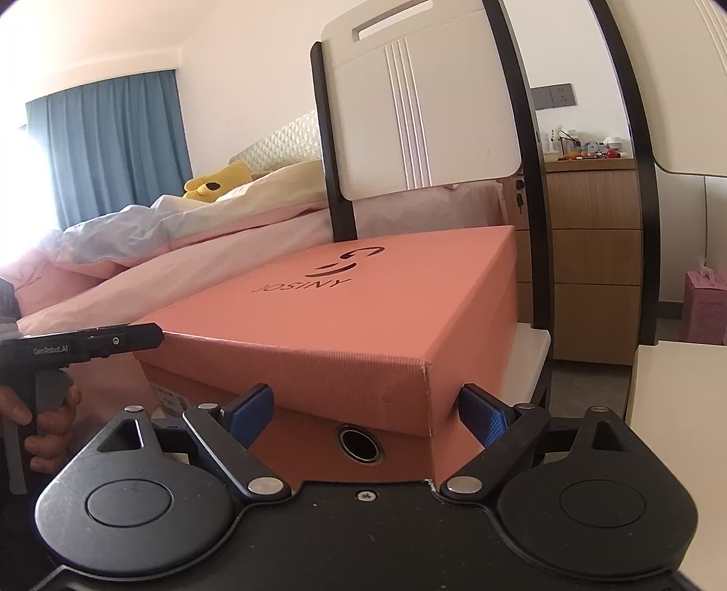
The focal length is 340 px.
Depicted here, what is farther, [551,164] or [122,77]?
[122,77]

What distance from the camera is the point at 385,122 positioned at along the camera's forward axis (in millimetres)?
419

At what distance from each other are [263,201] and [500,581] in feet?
1.816

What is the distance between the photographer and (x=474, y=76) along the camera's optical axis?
12.54 inches

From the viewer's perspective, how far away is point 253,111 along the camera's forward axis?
179.0 cm

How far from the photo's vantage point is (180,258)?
0.412 metres

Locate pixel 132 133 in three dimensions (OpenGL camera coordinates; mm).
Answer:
(-2051, 1488, -2124)

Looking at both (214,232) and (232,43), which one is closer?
(214,232)

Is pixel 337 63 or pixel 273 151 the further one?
pixel 273 151

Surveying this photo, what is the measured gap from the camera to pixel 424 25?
330mm

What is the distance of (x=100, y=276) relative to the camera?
45.6 centimetres

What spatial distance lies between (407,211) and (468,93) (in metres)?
0.325

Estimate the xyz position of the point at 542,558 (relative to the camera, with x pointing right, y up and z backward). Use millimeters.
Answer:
(26, -38, -35)

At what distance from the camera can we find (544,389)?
353 millimetres

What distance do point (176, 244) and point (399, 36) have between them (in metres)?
0.460

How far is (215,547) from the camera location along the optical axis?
39 millimetres

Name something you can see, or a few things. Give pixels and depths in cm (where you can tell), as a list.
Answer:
- yellow plush toy (218, 182): 129.6 cm
- box (363, 308)
- pink bag (707, 304)

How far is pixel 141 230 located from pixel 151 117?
9.124 ft
